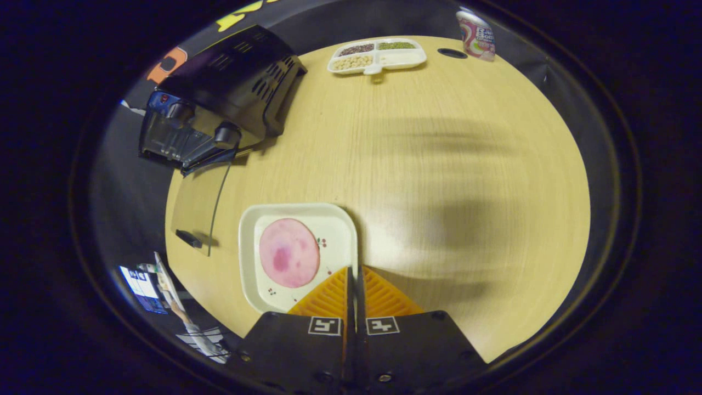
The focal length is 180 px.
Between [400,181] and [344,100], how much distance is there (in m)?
0.142

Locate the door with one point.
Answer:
(197, 214)

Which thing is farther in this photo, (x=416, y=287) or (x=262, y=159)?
(x=262, y=159)

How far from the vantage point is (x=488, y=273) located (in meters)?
0.105

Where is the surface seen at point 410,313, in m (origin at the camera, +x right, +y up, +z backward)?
(0.032, -0.073, -0.076)

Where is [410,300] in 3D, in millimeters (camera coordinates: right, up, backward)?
(36, -71, -89)

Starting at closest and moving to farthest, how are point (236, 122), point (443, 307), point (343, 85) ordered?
point (443, 307), point (236, 122), point (343, 85)

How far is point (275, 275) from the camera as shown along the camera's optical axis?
16.5cm

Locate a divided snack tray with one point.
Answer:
(379,54)

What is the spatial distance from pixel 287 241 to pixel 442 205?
0.502 ft

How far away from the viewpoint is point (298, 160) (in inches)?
7.44

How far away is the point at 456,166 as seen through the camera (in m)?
0.133

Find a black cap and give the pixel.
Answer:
(453, 54)

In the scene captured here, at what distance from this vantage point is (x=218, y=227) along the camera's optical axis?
0.743ft

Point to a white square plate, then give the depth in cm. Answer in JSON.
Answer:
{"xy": [263, 220], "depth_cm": 18.4}

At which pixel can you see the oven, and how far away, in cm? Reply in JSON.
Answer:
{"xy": [230, 93], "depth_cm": 11.7}

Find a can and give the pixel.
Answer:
(476, 35)

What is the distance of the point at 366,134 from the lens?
16.7 cm

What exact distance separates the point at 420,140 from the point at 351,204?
0.094m

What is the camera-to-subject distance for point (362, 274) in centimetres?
12.6

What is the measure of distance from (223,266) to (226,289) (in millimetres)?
52

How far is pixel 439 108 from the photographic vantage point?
146 millimetres

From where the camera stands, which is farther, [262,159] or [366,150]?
[262,159]
